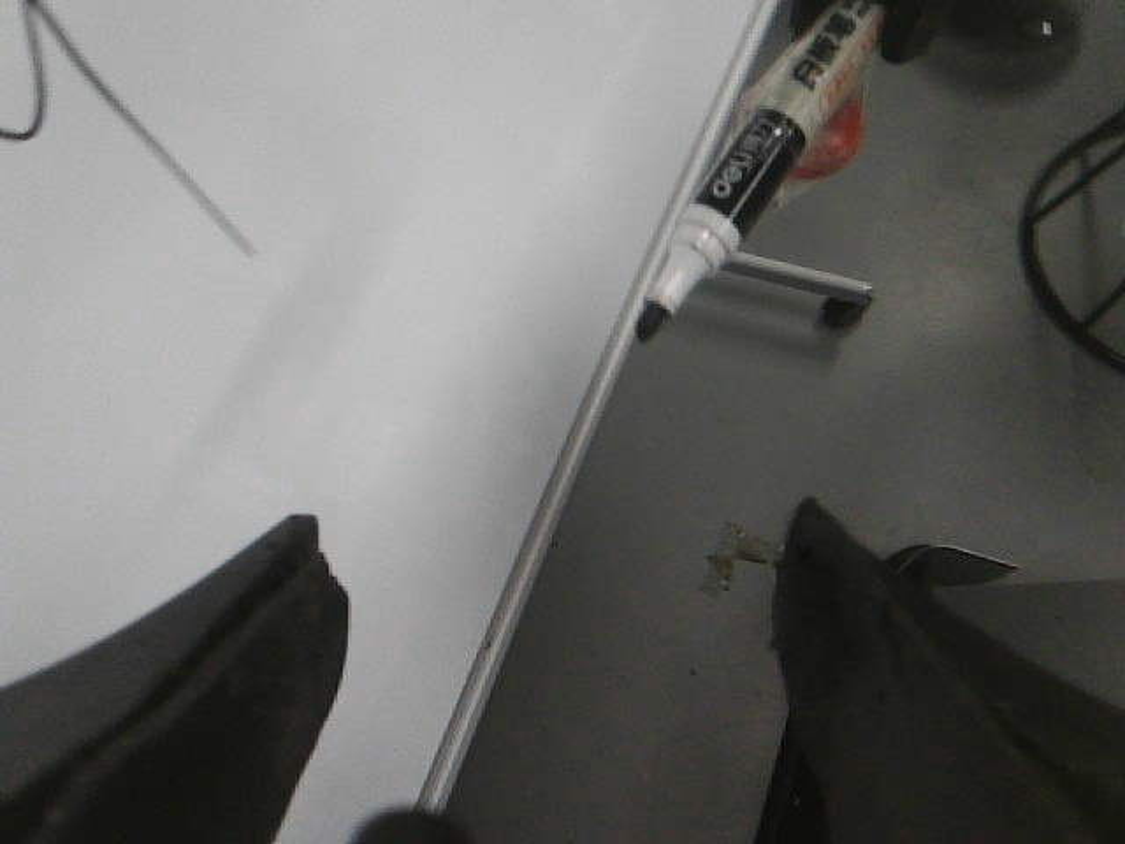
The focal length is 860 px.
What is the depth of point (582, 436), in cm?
48.2
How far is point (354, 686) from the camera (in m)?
0.381
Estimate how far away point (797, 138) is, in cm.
18.7
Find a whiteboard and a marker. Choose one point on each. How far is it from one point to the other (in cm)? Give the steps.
Whiteboard: at (447, 174), depth ≈ 41.5 cm
Marker: at (802, 88), depth ≈ 18.9 cm
Gap in the image plane ≈ 11.4 cm
Depth gap = 41.5 − 18.9 = 22.6 cm
Straight-line distance = √(gap in the image plane² + depth gap²) = √(11.4² + 22.6²) = 25.3 cm
